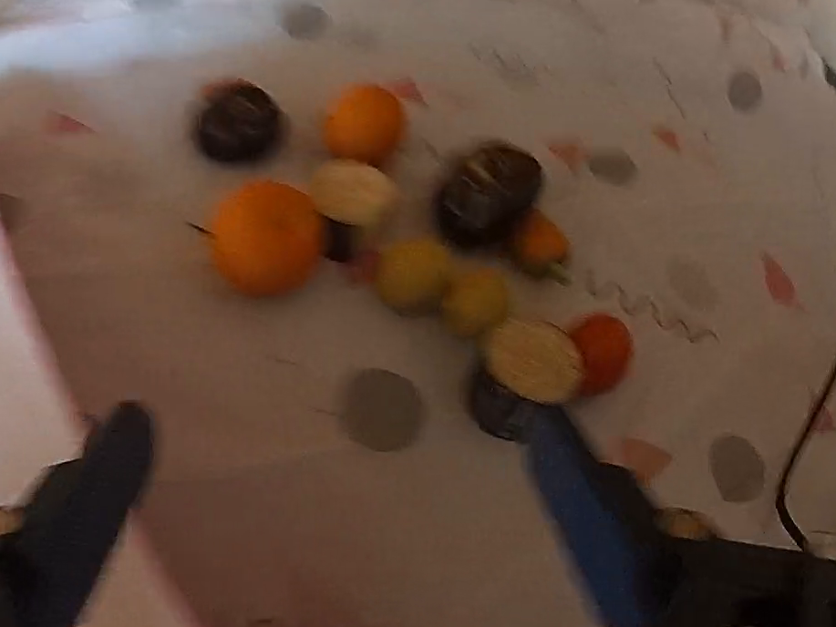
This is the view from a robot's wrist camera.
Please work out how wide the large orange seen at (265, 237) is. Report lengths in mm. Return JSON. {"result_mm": 40}
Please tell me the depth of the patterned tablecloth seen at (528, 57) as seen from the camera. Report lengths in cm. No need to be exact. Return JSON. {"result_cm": 33}
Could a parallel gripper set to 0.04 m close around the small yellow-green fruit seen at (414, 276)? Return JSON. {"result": true}
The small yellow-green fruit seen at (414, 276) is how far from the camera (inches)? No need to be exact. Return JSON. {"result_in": 8}
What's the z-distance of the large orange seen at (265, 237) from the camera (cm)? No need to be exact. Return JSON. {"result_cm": 19}
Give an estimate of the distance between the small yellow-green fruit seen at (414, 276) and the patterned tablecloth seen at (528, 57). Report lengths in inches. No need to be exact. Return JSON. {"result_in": 8}
